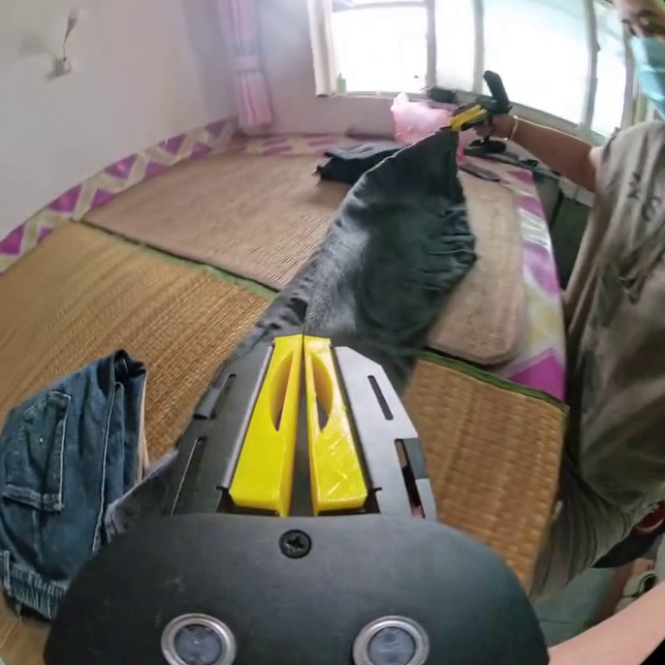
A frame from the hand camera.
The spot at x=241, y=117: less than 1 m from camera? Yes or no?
No.
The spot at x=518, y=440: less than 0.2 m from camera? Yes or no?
No.
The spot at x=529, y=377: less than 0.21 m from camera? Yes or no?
No.
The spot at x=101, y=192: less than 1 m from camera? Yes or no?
No.
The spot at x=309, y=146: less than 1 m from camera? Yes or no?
No.
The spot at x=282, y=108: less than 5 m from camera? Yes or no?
Yes.
